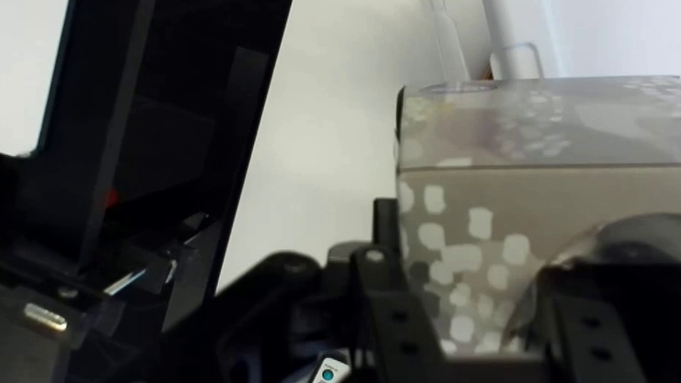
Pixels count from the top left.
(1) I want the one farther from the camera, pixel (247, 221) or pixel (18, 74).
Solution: pixel (247, 221)
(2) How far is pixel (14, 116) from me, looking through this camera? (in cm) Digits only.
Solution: 24.7
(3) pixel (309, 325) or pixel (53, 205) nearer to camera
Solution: pixel (309, 325)
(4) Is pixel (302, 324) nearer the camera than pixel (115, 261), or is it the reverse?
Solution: pixel (302, 324)
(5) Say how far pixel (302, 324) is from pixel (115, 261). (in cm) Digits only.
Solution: 21.1
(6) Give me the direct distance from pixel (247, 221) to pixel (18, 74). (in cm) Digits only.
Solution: 20.0
